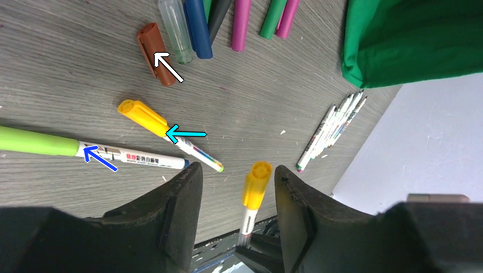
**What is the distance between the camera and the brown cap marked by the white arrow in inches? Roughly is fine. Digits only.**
6

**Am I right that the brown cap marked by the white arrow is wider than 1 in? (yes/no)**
no

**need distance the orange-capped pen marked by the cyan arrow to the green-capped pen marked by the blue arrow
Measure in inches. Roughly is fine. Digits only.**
2

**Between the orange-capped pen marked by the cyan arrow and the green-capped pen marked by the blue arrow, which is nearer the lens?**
green-capped pen

